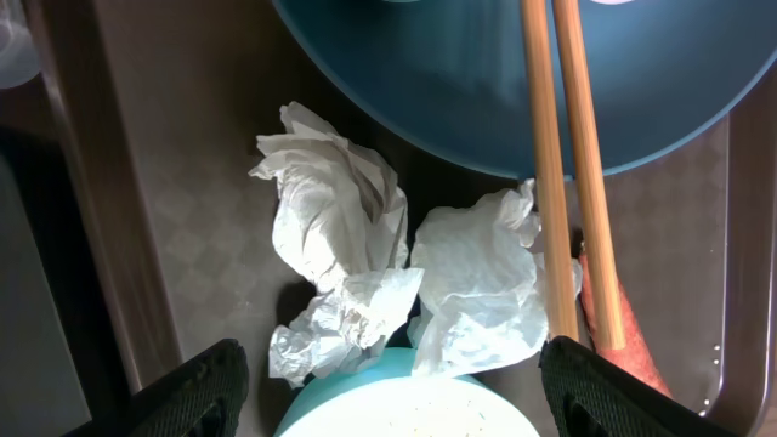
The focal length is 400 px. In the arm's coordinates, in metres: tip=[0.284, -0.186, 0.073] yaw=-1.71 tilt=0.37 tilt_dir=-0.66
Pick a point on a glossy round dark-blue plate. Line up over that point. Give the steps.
Glossy round dark-blue plate: at (461, 84)
Going straight down, the gripper lands at: (365, 300)
Error right in the image ≈ 0.044 m
Error up in the image ≈ 0.080 m
Image right, in the arm's axes = (cos(yaw), sin(yaw)) = (cos(-1.71), sin(-1.71)) = (-0.139, -0.990)
Image up, in the arm's axes = (-sin(yaw), cos(yaw)) = (0.990, -0.139)
Move = error right × image right + error up × image up = 0.044 × (-0.139, -0.990) + 0.080 × (0.990, -0.139) = (0.073, -0.055) m
Goal = tip + move = (0.284, -0.186) + (0.073, -0.055) = (0.357, -0.241) m
Distance to move = √(0.073² + (-0.055)²) = 0.091 m
Lined up before the move (within 0.02 m)? 0.091 ≥ 0.02, so no
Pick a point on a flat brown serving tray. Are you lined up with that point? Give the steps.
Flat brown serving tray: at (182, 243)
Going straight down, the gripper lands at: (365, 300)
Error right in the image ≈ -0.070 m
Error up in the image ≈ 0.013 m
Image right, in the arm's axes = (cos(yaw), sin(yaw)) = (cos(-1.71), sin(-1.71)) = (-0.139, -0.990)
Image up, in the arm's axes = (-sin(yaw), cos(yaw)) = (0.990, -0.139)
Move = error right × image right + error up × image up = -0.070 × (-0.139, -0.990) + 0.013 × (0.990, -0.139) = (0.023, 0.067) m
Goal = tip + move = (0.284, -0.186) + (0.023, 0.067) = (0.307, -0.119) m
Distance to move = √(0.023² + 0.067²) = 0.071 m
Lined up (within 0.02 m)? 0.071 ≥ 0.02, so no
